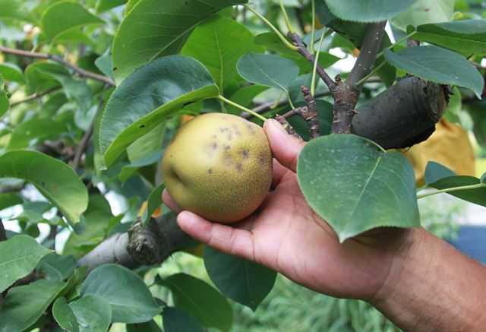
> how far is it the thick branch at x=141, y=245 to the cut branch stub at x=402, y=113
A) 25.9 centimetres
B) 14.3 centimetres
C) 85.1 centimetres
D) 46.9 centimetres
A) 25.9 centimetres
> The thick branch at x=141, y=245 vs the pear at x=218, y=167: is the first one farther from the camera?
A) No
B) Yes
B) Yes
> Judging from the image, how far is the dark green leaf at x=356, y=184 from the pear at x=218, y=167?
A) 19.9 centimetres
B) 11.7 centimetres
B) 11.7 centimetres
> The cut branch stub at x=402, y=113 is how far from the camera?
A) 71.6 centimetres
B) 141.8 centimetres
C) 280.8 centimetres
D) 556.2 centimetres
A) 71.6 centimetres
